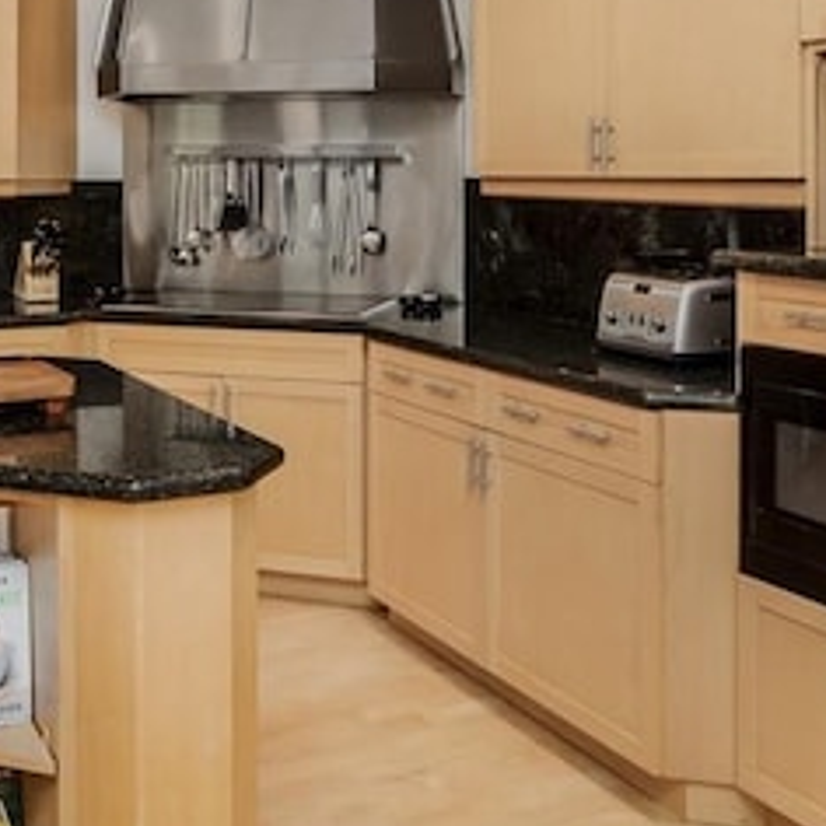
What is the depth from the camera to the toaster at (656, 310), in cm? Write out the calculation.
Opposite edges: (597, 313), (733, 320)
Physical span across the line of sight: about 30.8 cm
Apparent span = sqrt((733 - 597)^2 + (320 - 313)^2) = 136 px
Focal length: about 1310 px
Distance from the camera = focal length * physical span / apparent span = 1310 * 30.8 / 136 = 296.7 cm
